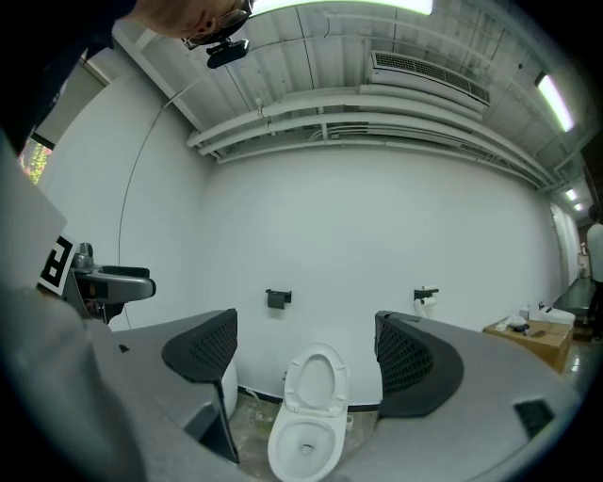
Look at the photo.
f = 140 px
**Question:** What's the distance to pixel (x=410, y=201) from the camera position? Answer in a sentence.
**Answer:** The distance between the camera and pixel (x=410, y=201) comes out to 1050 mm.

**Question:** In this picture, how far from the camera is pixel (x=236, y=265)? Answer in a sentence.
**Answer:** Pixel (x=236, y=265) sits 1202 mm from the camera.

**Question:** Is pixel (x=358, y=350) nearer to the point the photo was taken from than pixel (x=387, y=216)? True or false?
**Answer:** True

